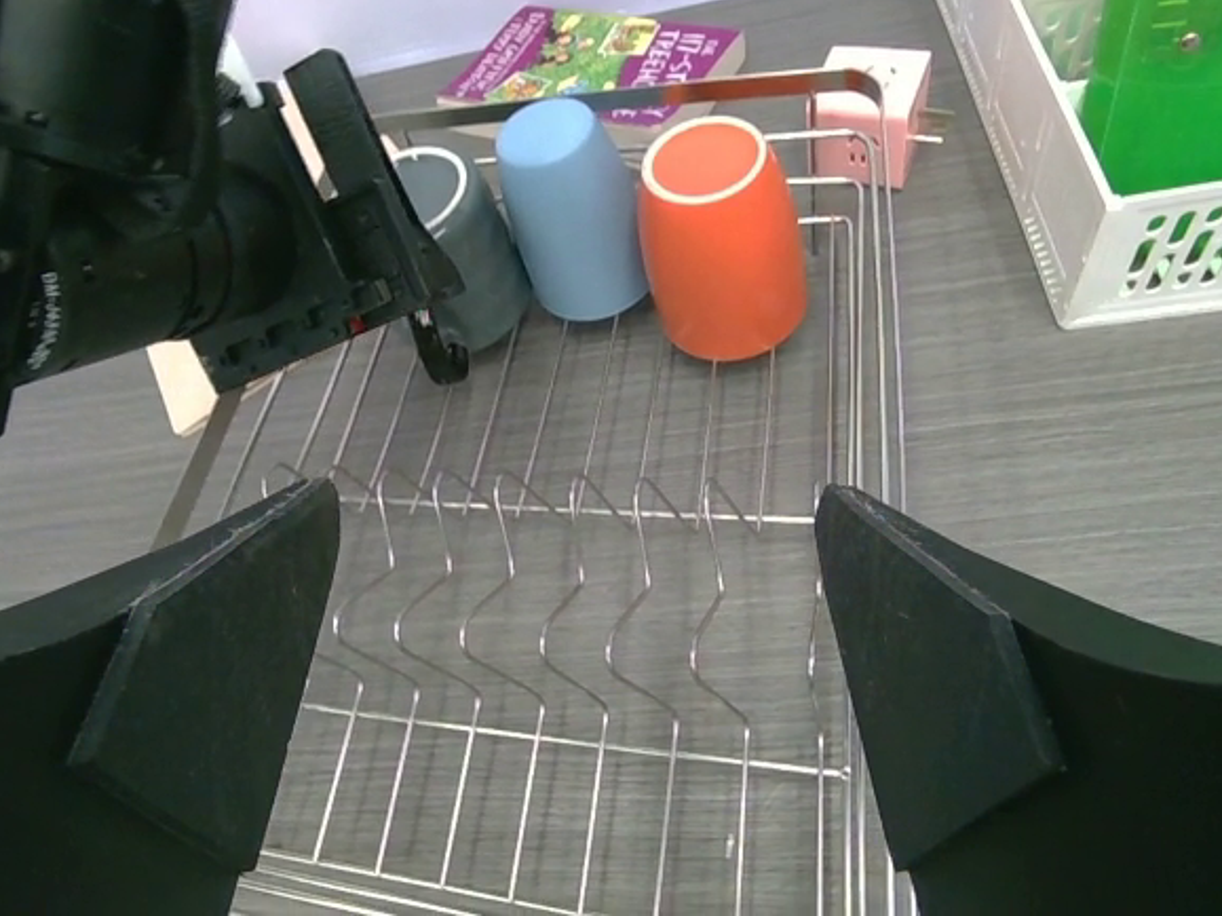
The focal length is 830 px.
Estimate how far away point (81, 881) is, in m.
0.079
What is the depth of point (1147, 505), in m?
0.372
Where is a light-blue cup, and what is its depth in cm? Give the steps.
Location: (570, 188)
Edge pixels: (543, 103), (607, 317)
Span in the image = √((607 - 543)² + (317 - 103)²) = 223 px
True span ≈ 12.1 cm
Depth = focal length × true span / span in the image = 830 × 12.1 / 223 = 45.0 cm
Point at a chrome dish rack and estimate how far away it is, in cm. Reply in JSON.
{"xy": [575, 705], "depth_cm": 38.6}
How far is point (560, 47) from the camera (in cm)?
63.3
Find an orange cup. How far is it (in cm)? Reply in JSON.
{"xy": [720, 231], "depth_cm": 37.2}
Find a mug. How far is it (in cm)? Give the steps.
Location: (452, 199)
Edge pixels: (443, 150), (491, 345)
Span in the image = √((491 - 443)² + (345 - 150)²) = 201 px
True span ≈ 11.1 cm
Depth = focal length × true span / span in the image = 830 × 11.1 / 201 = 45.8 cm
